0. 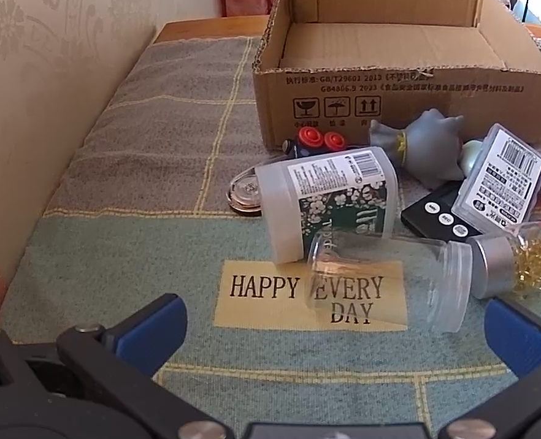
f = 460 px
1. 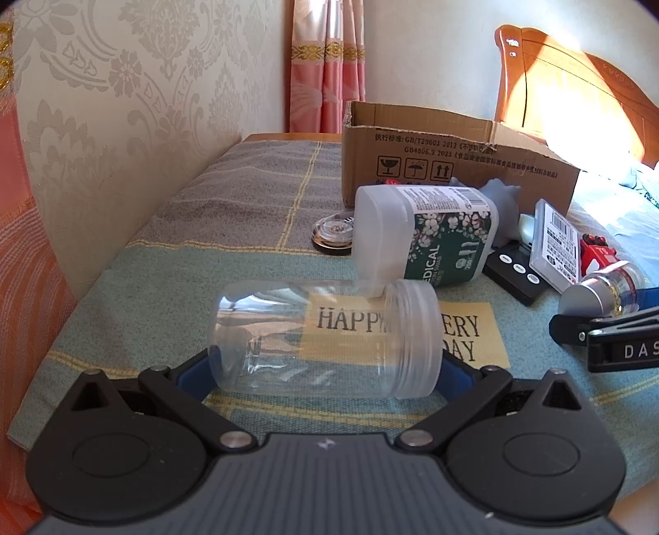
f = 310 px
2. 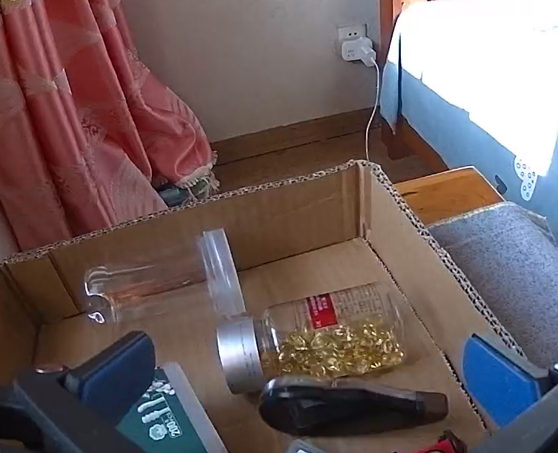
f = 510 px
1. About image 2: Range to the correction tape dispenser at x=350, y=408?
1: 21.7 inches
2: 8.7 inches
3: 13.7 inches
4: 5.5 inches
2
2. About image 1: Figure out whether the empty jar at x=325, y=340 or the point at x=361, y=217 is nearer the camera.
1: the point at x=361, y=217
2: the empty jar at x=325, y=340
2
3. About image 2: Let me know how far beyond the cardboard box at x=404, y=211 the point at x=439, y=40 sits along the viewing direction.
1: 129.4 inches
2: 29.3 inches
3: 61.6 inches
2
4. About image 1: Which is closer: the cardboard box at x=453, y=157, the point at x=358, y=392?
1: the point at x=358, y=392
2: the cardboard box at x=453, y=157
1
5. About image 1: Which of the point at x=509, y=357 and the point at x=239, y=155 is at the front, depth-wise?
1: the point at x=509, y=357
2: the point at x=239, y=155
1
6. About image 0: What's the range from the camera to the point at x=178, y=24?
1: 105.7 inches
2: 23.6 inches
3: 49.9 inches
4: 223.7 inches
2
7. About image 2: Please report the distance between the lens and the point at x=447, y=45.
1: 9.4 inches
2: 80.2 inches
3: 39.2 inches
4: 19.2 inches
3
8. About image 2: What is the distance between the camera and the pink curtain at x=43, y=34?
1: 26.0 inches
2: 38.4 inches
1
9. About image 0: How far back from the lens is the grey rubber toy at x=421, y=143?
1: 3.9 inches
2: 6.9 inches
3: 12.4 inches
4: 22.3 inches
3
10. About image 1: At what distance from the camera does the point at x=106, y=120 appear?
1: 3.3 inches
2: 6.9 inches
2
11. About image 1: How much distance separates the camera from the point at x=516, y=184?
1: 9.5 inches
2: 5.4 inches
1
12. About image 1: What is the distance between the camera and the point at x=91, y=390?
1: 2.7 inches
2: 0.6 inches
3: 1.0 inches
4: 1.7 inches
1
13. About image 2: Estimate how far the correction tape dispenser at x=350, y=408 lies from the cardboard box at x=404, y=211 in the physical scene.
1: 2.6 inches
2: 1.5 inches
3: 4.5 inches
3
